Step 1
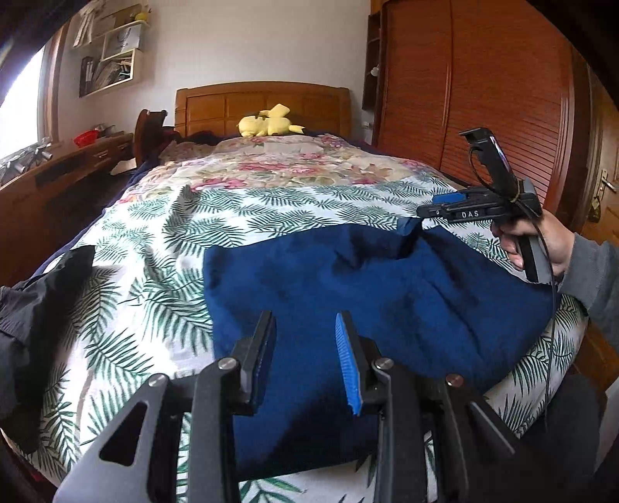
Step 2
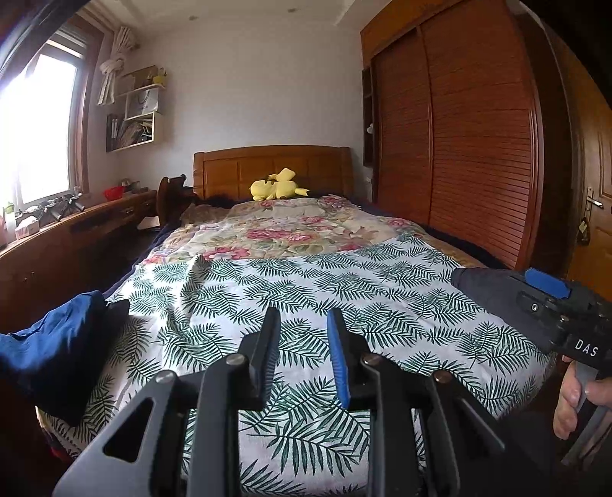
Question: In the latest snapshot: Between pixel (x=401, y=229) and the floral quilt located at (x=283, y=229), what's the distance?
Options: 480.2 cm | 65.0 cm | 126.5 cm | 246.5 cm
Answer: 65.0 cm

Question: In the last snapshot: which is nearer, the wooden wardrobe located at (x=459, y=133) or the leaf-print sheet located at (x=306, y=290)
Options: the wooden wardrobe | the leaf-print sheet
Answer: the leaf-print sheet

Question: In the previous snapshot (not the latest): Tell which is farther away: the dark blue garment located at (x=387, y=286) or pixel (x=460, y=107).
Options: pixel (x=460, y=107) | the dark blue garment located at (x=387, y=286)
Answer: pixel (x=460, y=107)

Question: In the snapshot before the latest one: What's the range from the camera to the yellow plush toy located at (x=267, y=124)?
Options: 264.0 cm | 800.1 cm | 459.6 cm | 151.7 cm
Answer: 151.7 cm

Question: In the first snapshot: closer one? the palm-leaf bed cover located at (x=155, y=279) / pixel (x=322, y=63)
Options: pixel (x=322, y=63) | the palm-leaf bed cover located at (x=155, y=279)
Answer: the palm-leaf bed cover located at (x=155, y=279)

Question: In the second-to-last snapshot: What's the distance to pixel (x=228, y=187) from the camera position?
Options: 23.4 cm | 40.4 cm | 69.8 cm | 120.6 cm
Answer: 69.8 cm

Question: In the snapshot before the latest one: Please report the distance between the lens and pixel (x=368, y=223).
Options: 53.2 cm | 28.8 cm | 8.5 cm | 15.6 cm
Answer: 53.2 cm

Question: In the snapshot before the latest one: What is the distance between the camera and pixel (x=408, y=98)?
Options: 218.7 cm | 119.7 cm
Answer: 119.7 cm

